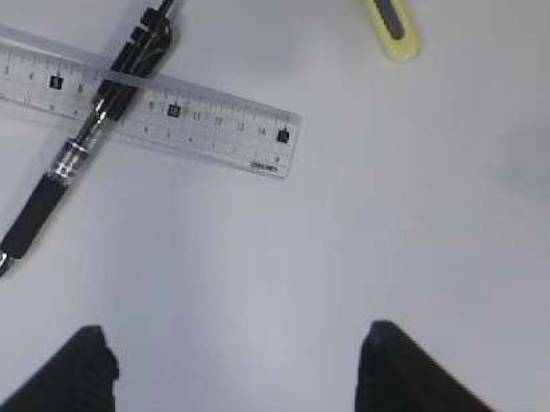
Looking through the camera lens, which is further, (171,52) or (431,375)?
(171,52)

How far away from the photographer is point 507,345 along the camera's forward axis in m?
0.314

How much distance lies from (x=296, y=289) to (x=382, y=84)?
100 millimetres

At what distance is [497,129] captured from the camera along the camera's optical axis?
301mm

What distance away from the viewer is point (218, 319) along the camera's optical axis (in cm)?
30.2

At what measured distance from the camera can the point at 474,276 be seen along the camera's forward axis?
1.015 ft

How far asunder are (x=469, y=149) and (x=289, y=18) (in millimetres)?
99

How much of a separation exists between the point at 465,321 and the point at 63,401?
25.5 centimetres

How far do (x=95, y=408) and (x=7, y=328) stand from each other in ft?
0.713

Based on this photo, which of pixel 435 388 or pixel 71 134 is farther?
pixel 71 134

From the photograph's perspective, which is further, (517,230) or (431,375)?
(517,230)

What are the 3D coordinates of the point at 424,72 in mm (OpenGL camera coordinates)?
(66, 59, -296)

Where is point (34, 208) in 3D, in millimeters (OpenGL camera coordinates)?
(-104, -1, -280)

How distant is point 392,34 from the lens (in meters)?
0.286

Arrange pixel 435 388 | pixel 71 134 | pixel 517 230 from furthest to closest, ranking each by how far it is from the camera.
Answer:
pixel 517 230 > pixel 71 134 > pixel 435 388

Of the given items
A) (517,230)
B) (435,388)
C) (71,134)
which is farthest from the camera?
(517,230)

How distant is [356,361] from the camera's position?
0.310m

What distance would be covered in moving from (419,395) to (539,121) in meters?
0.241

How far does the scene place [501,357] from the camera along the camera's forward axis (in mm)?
315

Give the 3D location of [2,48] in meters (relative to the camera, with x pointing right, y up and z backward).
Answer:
(-0.112, 0.065, -0.265)

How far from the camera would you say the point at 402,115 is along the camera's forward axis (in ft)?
0.976

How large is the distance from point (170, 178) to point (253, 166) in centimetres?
3.8

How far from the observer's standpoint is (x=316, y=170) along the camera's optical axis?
0.977 ft
